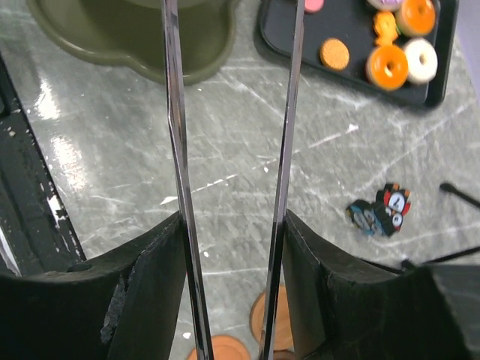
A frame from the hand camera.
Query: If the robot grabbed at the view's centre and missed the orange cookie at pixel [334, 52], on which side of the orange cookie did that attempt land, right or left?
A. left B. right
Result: A.
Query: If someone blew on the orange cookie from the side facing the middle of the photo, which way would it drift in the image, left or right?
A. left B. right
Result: B.
